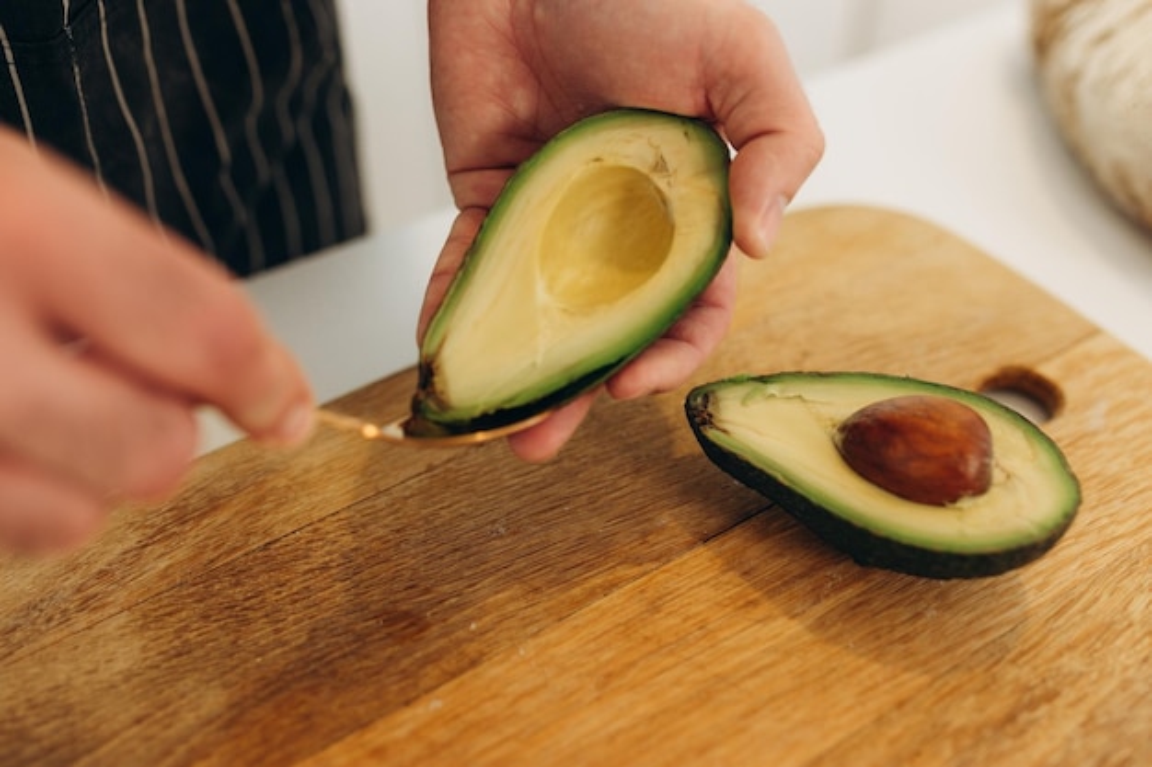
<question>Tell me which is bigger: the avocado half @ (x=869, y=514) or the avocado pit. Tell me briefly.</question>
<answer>the avocado half</answer>
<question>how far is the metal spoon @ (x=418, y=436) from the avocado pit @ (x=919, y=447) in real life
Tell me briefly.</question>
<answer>Roughly 14 centimeters in a straight line.</answer>
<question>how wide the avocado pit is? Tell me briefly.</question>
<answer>About 3 centimeters, judging by the image.</answer>
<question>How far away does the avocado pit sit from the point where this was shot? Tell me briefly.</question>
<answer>Somewhere near 46 centimeters.</answer>
